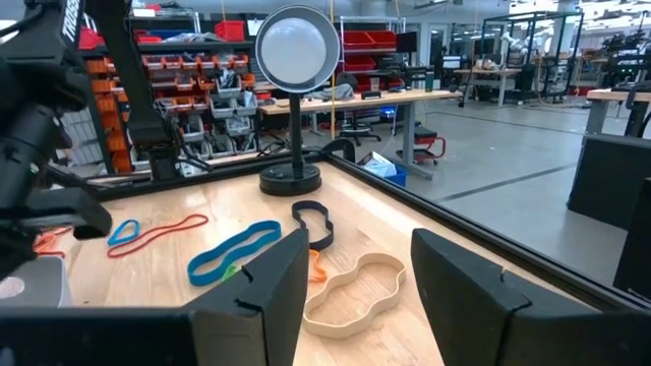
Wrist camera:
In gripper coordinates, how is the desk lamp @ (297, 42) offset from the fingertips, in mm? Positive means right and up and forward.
-54, +80, +419
